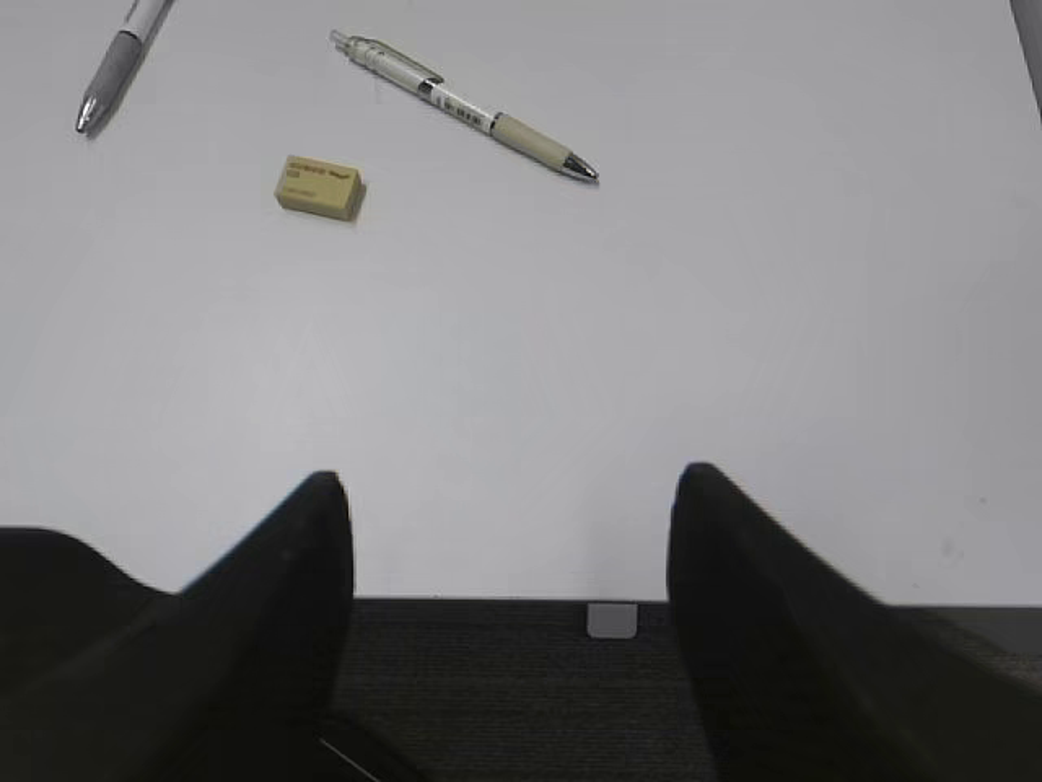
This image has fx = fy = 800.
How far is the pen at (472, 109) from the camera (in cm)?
39.1
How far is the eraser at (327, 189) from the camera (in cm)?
33.8
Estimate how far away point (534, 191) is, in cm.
36.6
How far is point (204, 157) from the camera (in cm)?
36.5
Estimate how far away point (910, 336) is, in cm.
34.8
